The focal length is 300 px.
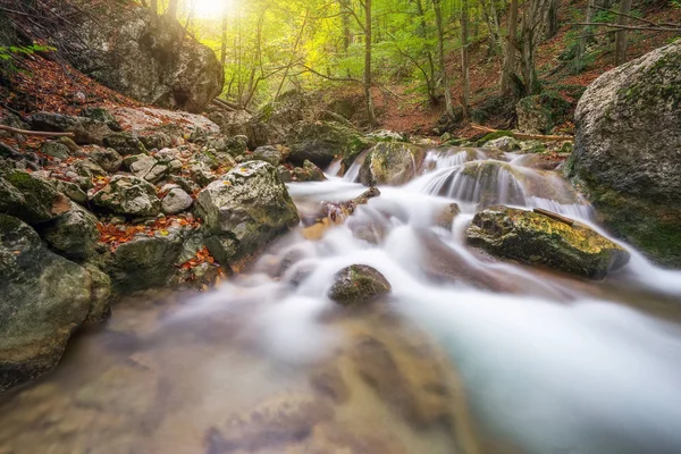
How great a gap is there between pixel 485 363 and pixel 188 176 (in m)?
5.11

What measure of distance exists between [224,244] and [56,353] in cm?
195

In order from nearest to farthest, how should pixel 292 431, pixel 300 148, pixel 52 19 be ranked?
pixel 292 431 → pixel 52 19 → pixel 300 148

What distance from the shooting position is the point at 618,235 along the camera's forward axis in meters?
4.84

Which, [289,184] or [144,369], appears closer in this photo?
[144,369]

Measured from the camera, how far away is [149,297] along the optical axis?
11.8 ft

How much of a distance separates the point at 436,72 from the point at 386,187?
42.9 ft

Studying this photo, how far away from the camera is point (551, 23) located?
1656cm

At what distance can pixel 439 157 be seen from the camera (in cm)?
831

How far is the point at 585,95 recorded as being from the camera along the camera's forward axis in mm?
5680

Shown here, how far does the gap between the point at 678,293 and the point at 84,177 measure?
8.07m

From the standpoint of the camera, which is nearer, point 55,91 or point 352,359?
point 352,359

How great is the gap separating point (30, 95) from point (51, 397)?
6.97m

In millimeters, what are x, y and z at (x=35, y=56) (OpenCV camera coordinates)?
(-6765, -3792, 6746)

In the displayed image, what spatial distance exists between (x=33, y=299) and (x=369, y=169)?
277 inches

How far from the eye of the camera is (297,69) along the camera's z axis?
57.8 feet

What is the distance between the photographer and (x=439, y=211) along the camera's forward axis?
5.91 metres

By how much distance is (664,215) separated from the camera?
4.38m

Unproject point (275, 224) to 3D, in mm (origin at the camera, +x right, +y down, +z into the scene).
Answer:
(-1039, -45, 4840)

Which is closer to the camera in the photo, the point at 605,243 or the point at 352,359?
the point at 352,359

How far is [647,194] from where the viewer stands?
4516 millimetres

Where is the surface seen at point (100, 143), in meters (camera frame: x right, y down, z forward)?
(-4.74, -1.65, 6.00)

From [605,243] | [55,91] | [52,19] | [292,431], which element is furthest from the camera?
[55,91]
